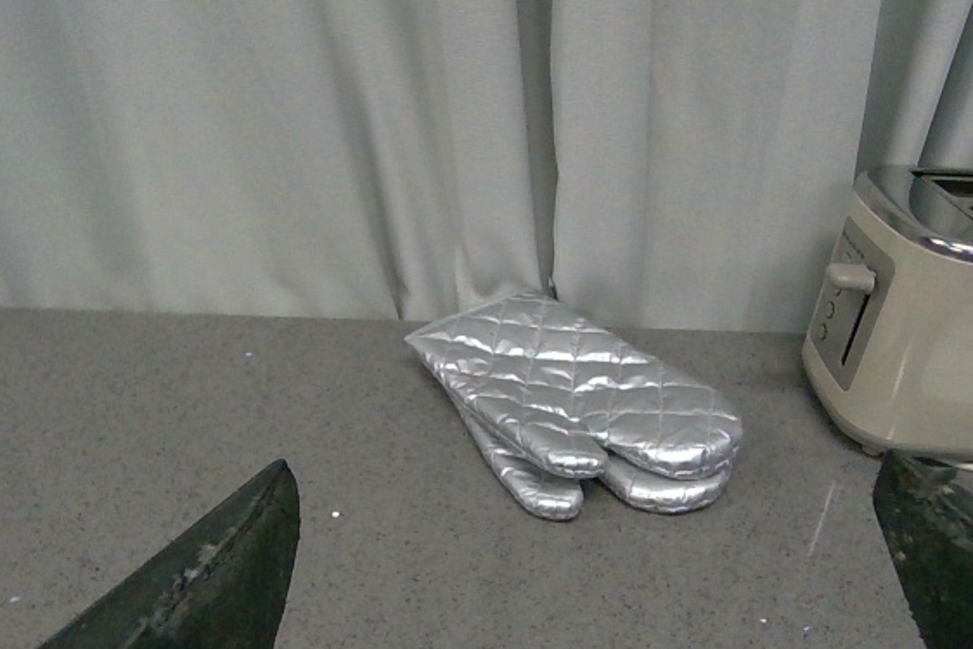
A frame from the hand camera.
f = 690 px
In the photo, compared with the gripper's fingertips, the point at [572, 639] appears lower.
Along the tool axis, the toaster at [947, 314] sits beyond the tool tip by 322 millimeters.
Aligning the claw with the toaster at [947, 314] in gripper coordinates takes 275 millimeters to the right and 138 millimeters down.
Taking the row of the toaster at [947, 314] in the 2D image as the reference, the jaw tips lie below it.
